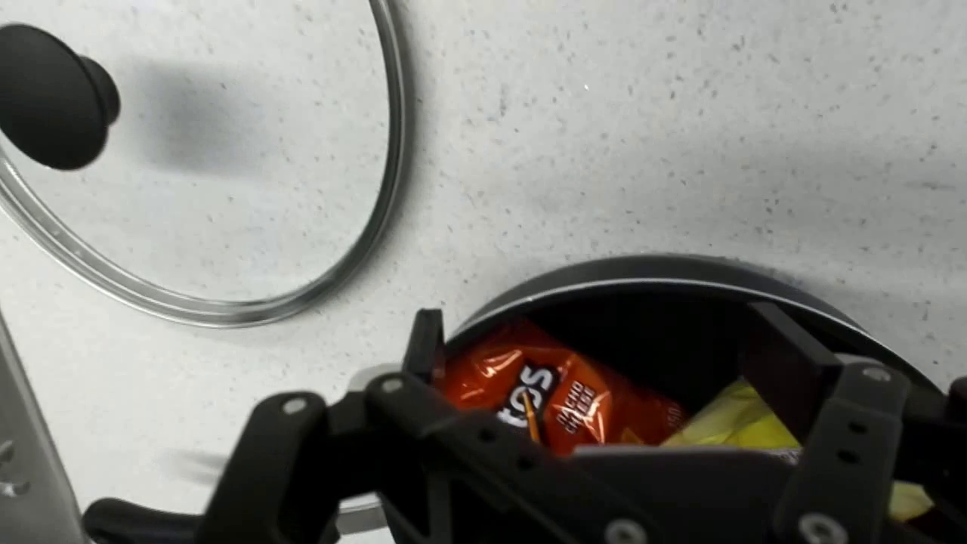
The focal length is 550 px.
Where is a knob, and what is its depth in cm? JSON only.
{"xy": [58, 91], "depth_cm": 22.3}
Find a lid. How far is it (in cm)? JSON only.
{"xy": [216, 221], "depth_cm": 31.6}
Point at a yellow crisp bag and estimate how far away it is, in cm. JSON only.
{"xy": [736, 421], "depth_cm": 22.8}
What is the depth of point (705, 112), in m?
0.237
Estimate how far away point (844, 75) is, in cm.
22.0
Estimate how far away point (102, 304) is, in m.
0.366
